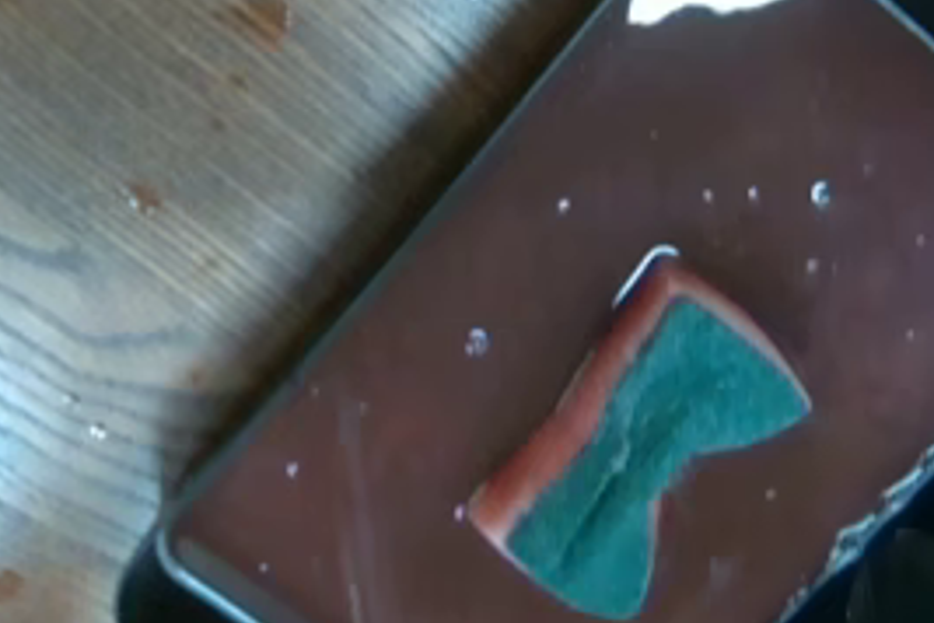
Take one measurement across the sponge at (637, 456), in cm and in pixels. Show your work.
Physical span ≈ 9.4 cm
Endpoints: (543, 583), (742, 317)
Apparent span = sqrt((742 - 543)^2 + (583 - 317)^2) = 332 px
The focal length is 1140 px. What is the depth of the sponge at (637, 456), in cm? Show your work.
Distance = focal length * physical span / apparent span = 1140 * 9.4 / 332 = 32.3 cm
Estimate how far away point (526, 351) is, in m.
0.33
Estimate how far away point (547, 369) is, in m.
0.33
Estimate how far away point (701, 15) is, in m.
0.30
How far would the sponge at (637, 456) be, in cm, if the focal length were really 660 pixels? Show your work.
Distance = focal length * physical span / apparent span = 660 * 9.4 / 332 = 18.7 cm
